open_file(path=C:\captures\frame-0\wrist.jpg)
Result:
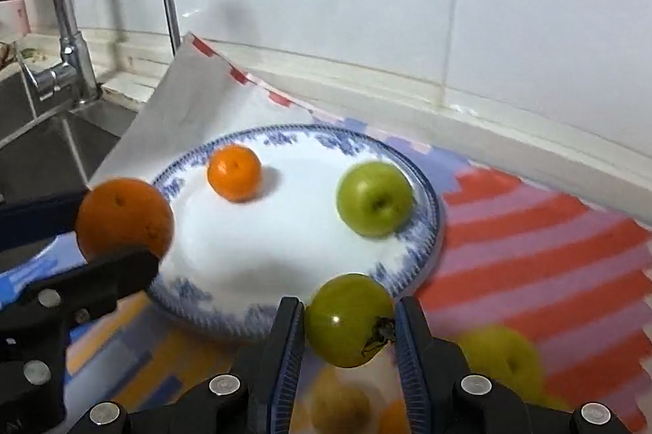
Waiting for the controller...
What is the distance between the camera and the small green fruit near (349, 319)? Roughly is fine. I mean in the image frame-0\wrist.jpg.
117 millimeters
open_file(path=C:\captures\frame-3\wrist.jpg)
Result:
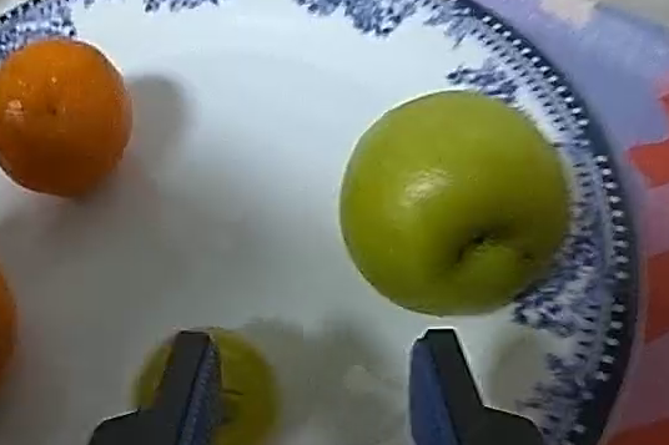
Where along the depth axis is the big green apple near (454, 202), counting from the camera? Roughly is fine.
149 millimeters
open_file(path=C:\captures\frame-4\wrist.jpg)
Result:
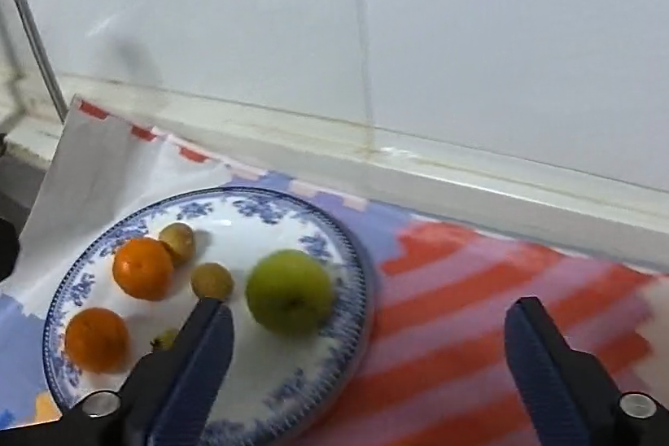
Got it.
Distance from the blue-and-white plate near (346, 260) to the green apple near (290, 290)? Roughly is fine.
59 millimeters
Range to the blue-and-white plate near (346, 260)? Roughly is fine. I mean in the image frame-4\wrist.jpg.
317 millimeters
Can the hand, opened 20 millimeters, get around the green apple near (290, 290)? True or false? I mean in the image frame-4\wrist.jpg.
False
